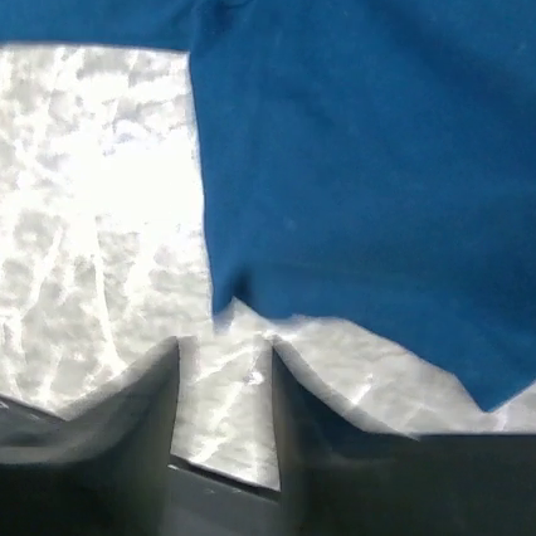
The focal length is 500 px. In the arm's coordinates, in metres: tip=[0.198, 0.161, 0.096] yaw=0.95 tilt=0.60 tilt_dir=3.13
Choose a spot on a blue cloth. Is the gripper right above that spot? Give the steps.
Blue cloth: at (417, 151)
Where the gripper would land: (296, 265)
Gap right in the image ~ 0.044 m
Gap up in the image ~ 0.050 m
Image right, in the arm's axes = (cos(yaw), sin(yaw)) = (cos(0.95), sin(0.95)) = (0.582, 0.813)
Image up, in the arm's axes = (-sin(yaw), cos(yaw)) = (-0.813, 0.582)
Move = gap right * image right + gap up * image up = 0.044 * (0.582, 0.813) + 0.050 * (-0.813, 0.582) = (-0.015, 0.065) m
Goal = tip + move = (0.198, 0.161) + (-0.015, 0.065) = (0.183, 0.226) m
Distance to move = sqrt((-0.015)**2 + 0.065**2) = 0.067 m
Lined up (within 0.02 m)? 0.067 >= 0.02, so no
